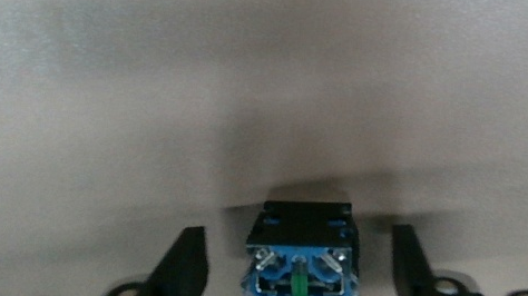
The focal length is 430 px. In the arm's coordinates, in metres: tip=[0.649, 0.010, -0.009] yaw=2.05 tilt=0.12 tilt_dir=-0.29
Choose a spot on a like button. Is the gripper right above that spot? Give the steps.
Like button: pixel (301, 279)
Spot straight below the gripper: (298, 241)
Gap right in the picture: about 0.006 m
Gap up in the picture: about 0.009 m, after correcting for the viewing angle (in raw pixels, the point is below the landing spot)
Picture right, in the arm's axes = (cos(yaw), sin(yaw)) = (cos(2.05), sin(2.05)) = (-0.461, 0.887)
Picture up, in the arm's axes = (-sin(yaw), cos(yaw)) = (-0.887, -0.461)
Move = gap right * picture right + gap up * picture up = 0.006 * (-0.461, 0.887) + 0.009 * (-0.887, -0.461) = (-0.011, 0.001) m
New position = tip + move = (0.649, 0.010) + (-0.011, 0.001) = (0.638, 0.011) m
Distance to move = sqrt((-0.011)^2 + 0.001^2) = 0.011 m
Lined up (within 0.02 m)? 0.011 < 0.02, so yes
